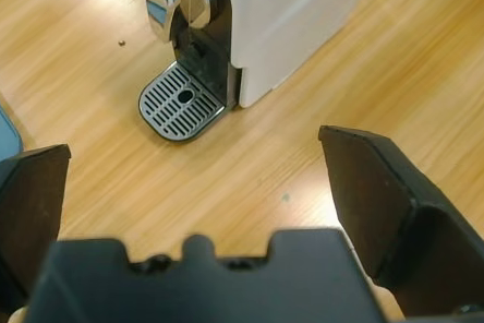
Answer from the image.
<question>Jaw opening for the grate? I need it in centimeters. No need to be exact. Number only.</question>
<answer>8</answer>
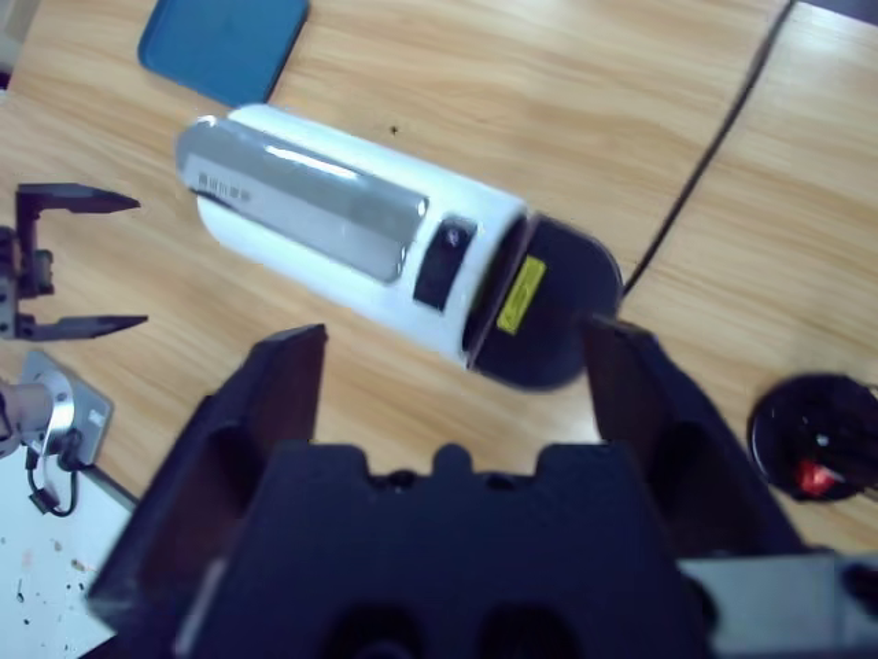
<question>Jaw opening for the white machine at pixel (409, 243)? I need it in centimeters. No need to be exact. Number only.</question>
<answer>9</answer>
